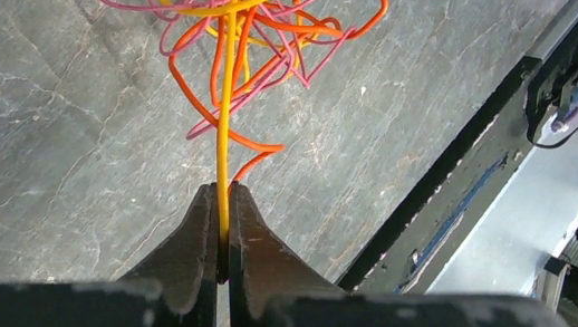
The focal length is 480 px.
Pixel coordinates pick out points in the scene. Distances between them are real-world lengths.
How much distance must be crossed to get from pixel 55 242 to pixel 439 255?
0.369 metres

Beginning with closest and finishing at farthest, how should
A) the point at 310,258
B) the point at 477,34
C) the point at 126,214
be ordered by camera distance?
the point at 126,214
the point at 310,258
the point at 477,34

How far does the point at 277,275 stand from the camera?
0.082 metres

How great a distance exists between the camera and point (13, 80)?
0.134 m

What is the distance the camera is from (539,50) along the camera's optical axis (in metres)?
0.462

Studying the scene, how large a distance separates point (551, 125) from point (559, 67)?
3.21 inches

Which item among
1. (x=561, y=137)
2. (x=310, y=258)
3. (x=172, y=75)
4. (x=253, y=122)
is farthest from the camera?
(x=561, y=137)

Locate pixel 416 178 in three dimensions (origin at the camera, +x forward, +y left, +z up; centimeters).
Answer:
(37.2, -9.3, -1.0)

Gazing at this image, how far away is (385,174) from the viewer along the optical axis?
334 millimetres

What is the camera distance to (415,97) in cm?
32.2

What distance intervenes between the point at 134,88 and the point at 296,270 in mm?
108

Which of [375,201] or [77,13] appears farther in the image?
[375,201]

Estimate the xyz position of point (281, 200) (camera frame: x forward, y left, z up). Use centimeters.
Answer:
(25.8, 0.5, -1.9)

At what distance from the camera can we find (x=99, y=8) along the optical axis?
14.4 centimetres

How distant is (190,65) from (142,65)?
0.82 inches

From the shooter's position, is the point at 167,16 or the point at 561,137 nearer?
the point at 167,16

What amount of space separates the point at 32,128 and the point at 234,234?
0.086 m

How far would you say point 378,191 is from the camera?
33.6 cm

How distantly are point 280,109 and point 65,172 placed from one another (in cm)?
10.5

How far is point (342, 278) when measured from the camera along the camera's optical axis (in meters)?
0.360

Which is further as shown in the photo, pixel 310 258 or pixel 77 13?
pixel 310 258

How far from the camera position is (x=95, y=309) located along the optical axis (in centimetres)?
3.2

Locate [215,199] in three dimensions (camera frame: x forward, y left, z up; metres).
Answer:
(0.128, 0.020, -0.009)
